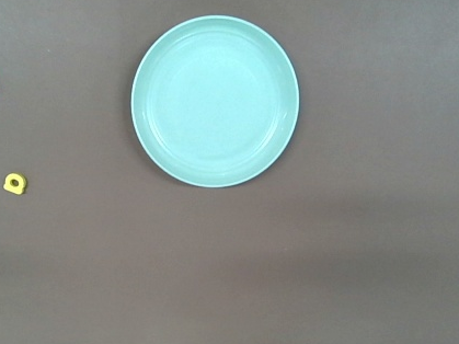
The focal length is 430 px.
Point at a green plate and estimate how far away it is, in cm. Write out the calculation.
Pixel: (216, 94)
Edge pixels: (215, 15), (215, 186)
Size in the image = 186 − 15 = 171 px
True size ≈ 19.9 cm
Distance from the camera = focal length × true size / size in the image = 430 × 19.9 / 171 = 50.0 cm
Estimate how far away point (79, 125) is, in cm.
53.5
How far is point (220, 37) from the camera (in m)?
0.497
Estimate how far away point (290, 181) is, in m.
0.553
